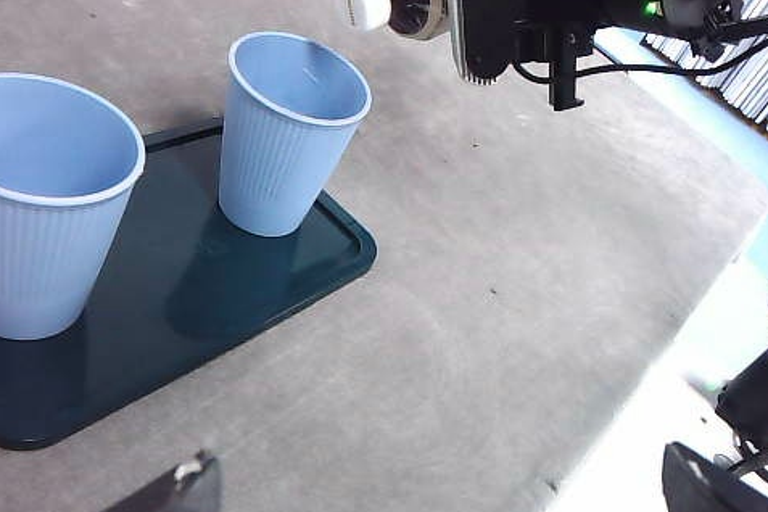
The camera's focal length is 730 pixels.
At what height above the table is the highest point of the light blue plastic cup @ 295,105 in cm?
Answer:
11.0 centimetres
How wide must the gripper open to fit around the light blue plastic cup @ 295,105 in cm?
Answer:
7.2 centimetres
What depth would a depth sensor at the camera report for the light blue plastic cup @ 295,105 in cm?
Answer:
47.3 centimetres
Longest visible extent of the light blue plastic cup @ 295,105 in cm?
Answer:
12.3 centimetres
